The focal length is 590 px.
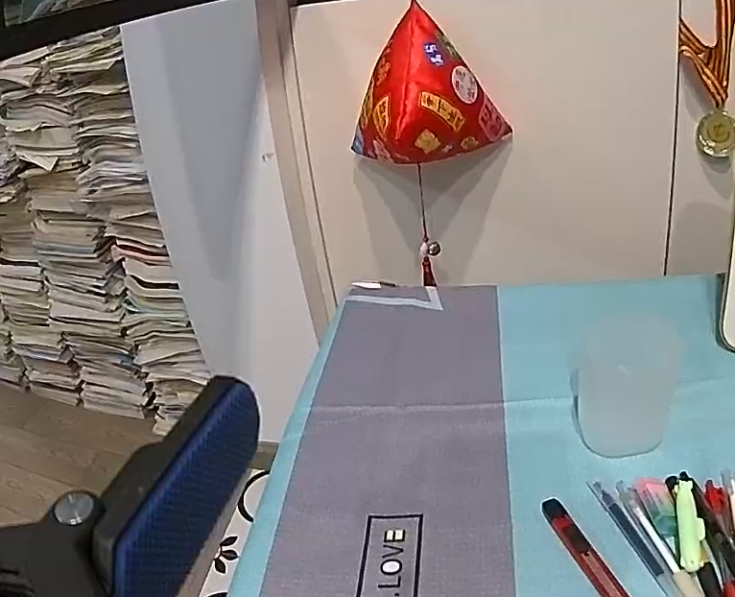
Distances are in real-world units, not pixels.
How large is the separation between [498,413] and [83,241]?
0.94 meters

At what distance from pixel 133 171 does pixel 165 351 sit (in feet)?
1.26

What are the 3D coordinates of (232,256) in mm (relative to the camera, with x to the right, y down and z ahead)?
(-208, -58, 886)

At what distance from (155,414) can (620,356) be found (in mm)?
1143

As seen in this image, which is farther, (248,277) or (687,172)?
(248,277)

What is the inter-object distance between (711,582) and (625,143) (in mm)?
593

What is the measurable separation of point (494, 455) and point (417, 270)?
0.49 m

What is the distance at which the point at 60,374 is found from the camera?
4.388ft

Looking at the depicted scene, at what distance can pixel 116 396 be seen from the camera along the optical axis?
1.31 metres

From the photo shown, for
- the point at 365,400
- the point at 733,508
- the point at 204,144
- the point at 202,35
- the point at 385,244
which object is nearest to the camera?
the point at 733,508

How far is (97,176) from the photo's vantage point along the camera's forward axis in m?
0.98

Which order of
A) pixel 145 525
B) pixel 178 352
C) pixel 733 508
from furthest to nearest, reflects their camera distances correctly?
pixel 178 352, pixel 733 508, pixel 145 525

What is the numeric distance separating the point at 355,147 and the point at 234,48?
21.9 cm

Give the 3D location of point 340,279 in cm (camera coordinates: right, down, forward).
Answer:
(-4.4, -2.9, 93.8)

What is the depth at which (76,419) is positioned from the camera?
1325 mm

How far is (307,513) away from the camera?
415 millimetres

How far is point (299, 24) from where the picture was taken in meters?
0.73

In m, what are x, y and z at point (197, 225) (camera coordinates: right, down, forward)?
(-0.263, -0.103, 0.871)

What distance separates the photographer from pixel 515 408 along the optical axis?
0.47m

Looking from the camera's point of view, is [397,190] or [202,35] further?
[397,190]

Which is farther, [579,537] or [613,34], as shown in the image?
[613,34]

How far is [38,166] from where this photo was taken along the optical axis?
3.368ft

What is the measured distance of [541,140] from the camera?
0.74 metres
